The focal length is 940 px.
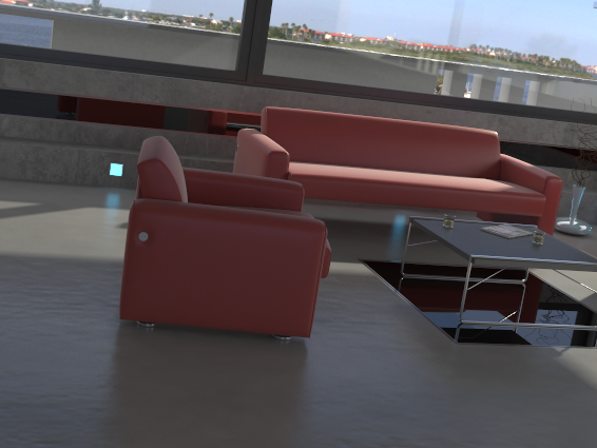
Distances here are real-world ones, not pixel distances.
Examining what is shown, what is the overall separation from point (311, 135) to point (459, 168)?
1.42 metres

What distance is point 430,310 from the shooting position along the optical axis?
5.99 m

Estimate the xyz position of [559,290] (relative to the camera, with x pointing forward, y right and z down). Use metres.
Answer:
(6.91, 1.91, 0.48)

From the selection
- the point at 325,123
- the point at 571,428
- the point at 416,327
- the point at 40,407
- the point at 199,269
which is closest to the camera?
the point at 40,407

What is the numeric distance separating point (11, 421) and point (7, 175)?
4.43m

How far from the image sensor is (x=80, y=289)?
539 cm

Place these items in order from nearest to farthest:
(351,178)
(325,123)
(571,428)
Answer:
1. (571,428)
2. (351,178)
3. (325,123)

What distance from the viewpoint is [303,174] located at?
7.14 meters

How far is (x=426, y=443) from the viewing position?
4.13 metres

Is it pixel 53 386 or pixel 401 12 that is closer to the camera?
pixel 53 386

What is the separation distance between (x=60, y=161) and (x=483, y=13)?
4.34 metres

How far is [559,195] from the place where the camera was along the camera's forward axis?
790 centimetres

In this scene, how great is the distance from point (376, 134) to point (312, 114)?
1.93 ft

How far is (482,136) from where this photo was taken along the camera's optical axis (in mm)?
8496

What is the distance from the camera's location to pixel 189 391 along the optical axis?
4272 mm

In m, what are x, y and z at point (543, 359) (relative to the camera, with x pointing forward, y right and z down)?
(5.39, 1.39, 0.77)

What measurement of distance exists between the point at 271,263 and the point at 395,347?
89cm

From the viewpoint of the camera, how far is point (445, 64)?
9.21 m

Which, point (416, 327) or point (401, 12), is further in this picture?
point (401, 12)

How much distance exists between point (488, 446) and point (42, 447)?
191 centimetres

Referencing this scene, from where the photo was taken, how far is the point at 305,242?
4.90m

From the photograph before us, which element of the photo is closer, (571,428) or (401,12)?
(571,428)

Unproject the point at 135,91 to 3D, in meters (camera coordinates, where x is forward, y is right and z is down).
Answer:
(8.25, -1.45, -1.18)
